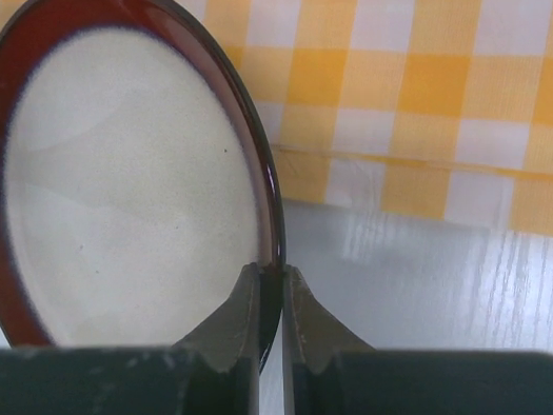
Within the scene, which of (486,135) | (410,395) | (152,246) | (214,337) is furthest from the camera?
(152,246)

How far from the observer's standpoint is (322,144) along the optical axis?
0.604 ft

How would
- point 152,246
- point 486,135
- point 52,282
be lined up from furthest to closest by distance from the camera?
1. point 52,282
2. point 152,246
3. point 486,135

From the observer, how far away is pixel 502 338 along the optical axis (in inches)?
6.24

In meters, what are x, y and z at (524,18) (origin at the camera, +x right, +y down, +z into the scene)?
(0.096, -0.073, 0.162)

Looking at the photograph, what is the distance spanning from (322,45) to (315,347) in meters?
0.15

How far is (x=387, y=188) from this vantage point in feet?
0.57

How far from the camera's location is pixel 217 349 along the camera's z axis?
0.249 feet

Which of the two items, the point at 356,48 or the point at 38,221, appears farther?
the point at 38,221

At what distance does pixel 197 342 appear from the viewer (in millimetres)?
79

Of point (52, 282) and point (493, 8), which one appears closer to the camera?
point (493, 8)

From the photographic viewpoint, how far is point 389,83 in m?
0.18

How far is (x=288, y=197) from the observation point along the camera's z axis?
7.44 inches

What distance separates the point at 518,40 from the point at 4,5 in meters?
0.29

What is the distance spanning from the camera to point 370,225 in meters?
0.18

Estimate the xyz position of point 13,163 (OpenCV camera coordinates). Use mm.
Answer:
(-140, -23, 220)

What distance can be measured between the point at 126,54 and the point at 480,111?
0.486 ft

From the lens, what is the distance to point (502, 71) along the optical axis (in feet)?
0.53

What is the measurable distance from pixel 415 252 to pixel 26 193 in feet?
0.65

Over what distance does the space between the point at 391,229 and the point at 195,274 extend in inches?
3.35

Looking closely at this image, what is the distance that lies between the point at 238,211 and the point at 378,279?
6.6cm

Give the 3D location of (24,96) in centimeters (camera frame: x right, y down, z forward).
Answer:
(-12.7, -5.6, 20.9)

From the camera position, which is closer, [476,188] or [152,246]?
[476,188]
